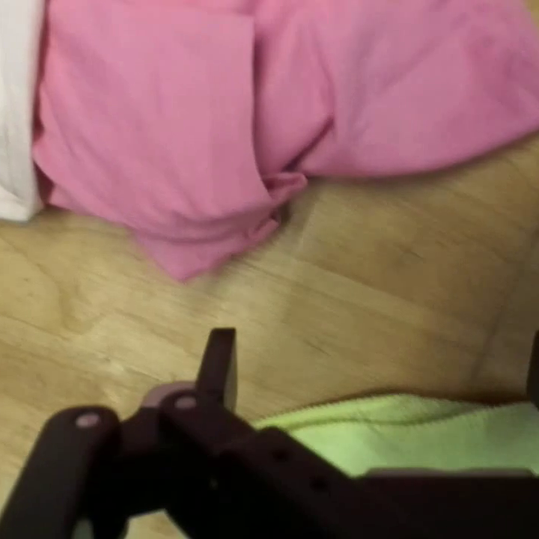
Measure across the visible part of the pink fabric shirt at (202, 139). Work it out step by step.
True size ≈ 17.9 cm
Endpoints: (34, 139), (515, 139)
Size in pixels = 515 − 34 = 481 px
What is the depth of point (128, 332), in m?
0.260
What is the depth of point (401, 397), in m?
0.245
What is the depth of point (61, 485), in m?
0.089
